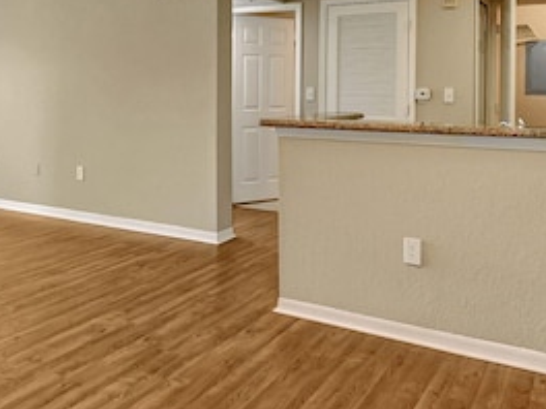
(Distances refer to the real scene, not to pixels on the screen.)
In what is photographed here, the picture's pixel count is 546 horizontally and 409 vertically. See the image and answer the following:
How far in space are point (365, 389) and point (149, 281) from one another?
180 centimetres

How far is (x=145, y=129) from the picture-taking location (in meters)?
5.14

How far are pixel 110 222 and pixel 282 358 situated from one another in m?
3.07

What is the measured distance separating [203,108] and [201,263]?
4.29 feet

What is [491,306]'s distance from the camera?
299 centimetres

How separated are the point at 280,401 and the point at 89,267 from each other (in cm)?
221

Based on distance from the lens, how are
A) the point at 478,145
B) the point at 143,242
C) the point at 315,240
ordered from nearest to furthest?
the point at 478,145
the point at 315,240
the point at 143,242

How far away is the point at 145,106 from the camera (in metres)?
5.11

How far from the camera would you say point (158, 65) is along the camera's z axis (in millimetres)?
4973

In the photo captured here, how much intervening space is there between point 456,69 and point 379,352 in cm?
292

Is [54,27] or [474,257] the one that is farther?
[54,27]

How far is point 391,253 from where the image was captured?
10.5ft

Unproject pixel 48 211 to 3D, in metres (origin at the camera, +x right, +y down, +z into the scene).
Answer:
(-2.33, 0.06, 5.88)

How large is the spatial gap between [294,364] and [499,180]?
132 centimetres

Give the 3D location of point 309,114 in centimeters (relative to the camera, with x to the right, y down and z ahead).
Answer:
(36, -94, 583)

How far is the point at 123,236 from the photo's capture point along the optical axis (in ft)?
16.9

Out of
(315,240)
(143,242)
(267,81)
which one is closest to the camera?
(315,240)

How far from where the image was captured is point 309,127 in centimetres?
327

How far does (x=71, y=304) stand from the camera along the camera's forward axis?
139 inches

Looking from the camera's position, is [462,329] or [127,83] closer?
[462,329]

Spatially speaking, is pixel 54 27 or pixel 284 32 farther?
pixel 284 32

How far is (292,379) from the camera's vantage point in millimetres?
2743

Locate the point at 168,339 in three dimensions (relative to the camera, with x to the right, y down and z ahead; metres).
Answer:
(-0.55, 0.68, 3.09)
